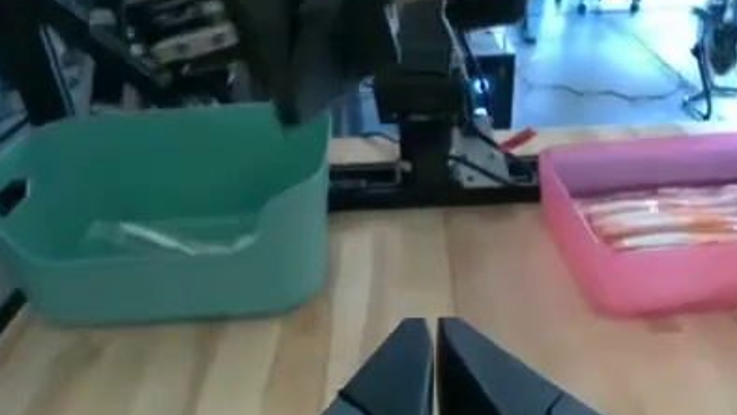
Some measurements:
how far away is the surface at x=505, y=210 from the pink bin at x=736, y=270
Answer in mm.
Answer:
224 mm
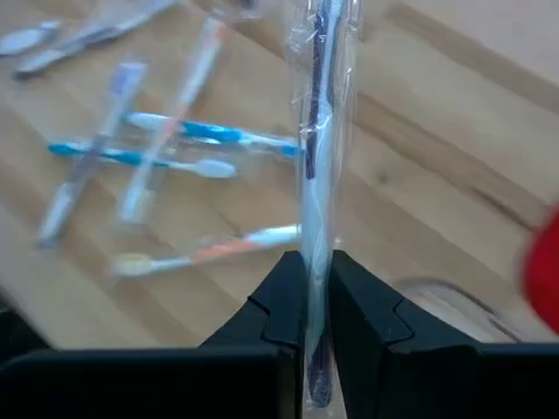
how far away is the surface at x=365, y=168 from the surface at x=23, y=78
Answer in mm.
Answer:
336 mm
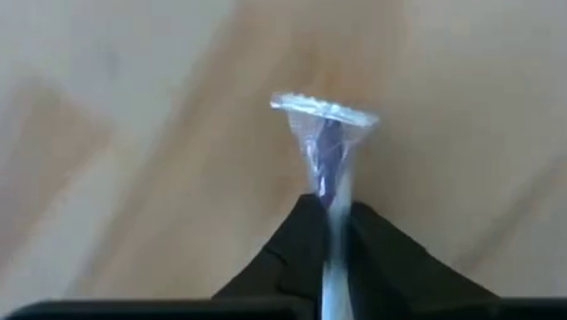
how far away is the surface at x=453, y=40 from the wrapped toothbrush at x=325, y=154
Answer in mm.
Answer:
40 mm
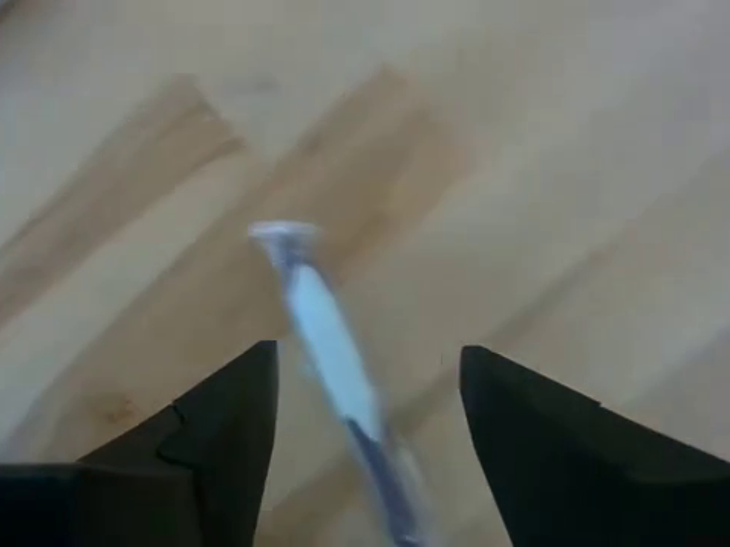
how far away is the pale toothbrush at x=329, y=342 from the surface at x=309, y=350
Answer in mm.
Answer:
8 mm
